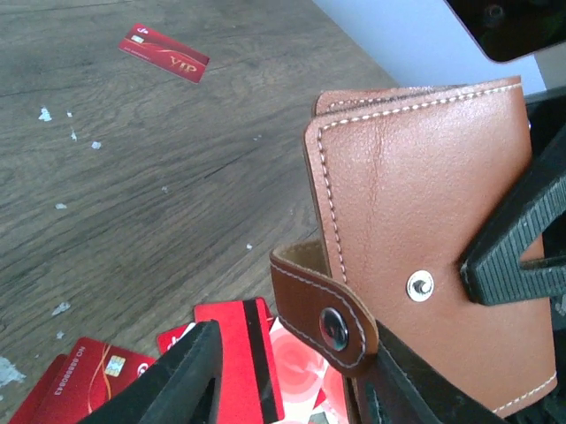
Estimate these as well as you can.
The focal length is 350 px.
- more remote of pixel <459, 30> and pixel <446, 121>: pixel <459, 30>
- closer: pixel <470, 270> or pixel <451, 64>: pixel <470, 270>
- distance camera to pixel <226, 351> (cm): 24.4
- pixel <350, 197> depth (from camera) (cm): 8.9
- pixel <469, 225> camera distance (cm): 10.1
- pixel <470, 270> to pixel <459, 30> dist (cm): 58.3
